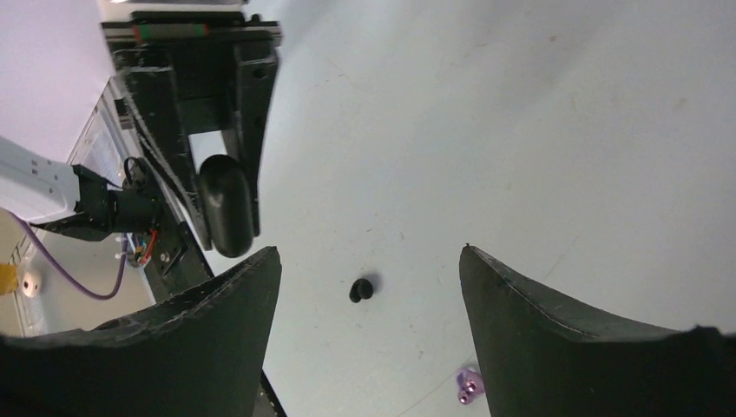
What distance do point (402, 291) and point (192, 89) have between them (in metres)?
0.247

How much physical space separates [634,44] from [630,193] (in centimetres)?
11.2

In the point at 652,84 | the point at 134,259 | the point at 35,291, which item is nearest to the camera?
the point at 652,84

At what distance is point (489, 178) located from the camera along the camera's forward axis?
32.4cm

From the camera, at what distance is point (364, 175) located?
39.0 centimetres

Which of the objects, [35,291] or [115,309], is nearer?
[115,309]

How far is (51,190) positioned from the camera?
412 mm

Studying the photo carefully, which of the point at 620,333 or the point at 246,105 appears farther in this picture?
the point at 246,105

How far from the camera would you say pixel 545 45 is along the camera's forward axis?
0.309 m

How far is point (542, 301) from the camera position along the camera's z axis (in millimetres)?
89

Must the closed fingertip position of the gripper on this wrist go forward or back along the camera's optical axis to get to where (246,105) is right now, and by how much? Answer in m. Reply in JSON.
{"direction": "forward", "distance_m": 0.049}

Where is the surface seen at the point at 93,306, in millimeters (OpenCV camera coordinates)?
(-500, 173, 665)

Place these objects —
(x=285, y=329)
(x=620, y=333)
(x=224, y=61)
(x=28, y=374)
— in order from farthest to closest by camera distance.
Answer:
1. (x=285, y=329)
2. (x=224, y=61)
3. (x=620, y=333)
4. (x=28, y=374)

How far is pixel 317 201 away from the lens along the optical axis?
0.420 meters

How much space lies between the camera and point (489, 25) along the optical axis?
0.334 meters

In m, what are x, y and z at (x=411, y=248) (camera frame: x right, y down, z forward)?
(0.039, 0.037, 0.357)

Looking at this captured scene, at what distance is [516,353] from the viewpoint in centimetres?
9.2

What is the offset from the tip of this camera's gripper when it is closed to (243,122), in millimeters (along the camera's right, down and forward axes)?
(-70, -65, 56)

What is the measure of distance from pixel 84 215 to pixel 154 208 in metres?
0.103

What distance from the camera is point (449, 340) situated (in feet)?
1.087

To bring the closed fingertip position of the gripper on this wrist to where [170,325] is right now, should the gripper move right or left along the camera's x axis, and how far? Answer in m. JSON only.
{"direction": "left", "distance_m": 0.038}

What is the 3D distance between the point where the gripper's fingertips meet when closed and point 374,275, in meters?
0.231

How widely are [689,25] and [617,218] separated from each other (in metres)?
0.143

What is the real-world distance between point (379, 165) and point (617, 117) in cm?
20.6

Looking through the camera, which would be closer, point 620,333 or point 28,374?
point 28,374

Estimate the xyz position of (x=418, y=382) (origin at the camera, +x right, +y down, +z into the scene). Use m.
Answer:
(0.044, 0.159, 0.343)

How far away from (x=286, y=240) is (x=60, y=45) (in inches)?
21.57
